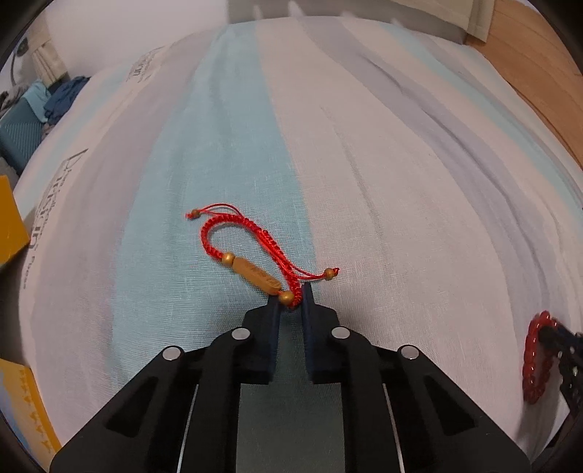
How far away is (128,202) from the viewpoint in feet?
0.537

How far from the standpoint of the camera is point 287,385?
9.7 cm

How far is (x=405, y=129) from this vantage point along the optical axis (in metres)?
0.205

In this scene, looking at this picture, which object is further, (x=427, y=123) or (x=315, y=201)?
(x=427, y=123)

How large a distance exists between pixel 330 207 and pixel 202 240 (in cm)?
8.8

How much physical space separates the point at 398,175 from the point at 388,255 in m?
0.078

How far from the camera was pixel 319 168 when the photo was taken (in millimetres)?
172

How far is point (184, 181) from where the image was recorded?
171 mm

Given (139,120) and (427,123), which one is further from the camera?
(139,120)

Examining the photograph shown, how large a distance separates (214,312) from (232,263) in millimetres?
30

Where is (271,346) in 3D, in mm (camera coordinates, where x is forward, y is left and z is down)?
(75, 7, 39)

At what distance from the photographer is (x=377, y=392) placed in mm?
49

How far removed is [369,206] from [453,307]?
0.305ft

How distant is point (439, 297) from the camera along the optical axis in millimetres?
115

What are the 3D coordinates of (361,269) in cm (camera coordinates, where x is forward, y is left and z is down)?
(12.7, -4.2, 1.8)

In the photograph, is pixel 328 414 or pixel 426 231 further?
pixel 426 231

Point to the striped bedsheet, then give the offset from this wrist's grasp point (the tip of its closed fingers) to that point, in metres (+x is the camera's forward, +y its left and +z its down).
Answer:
(401,182), offset (0.032, -0.091, -0.081)

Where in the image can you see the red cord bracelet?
(251, 251)

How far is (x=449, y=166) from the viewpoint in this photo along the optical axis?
0.574ft
